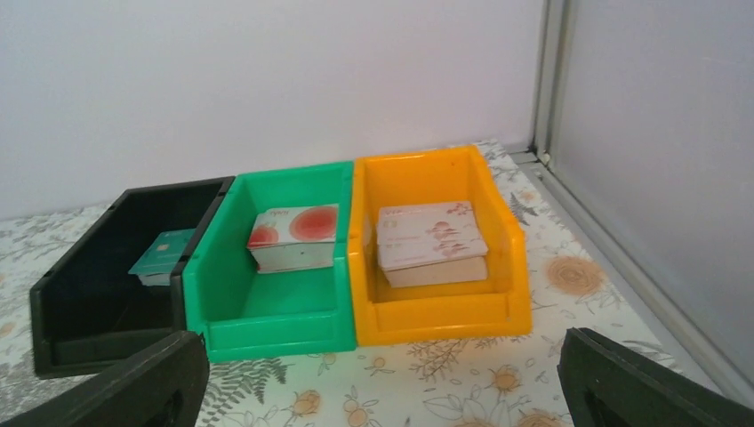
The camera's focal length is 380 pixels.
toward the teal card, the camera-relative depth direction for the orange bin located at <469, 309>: farther
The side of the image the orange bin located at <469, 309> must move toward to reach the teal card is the left.
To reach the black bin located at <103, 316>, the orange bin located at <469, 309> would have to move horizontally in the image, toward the left.
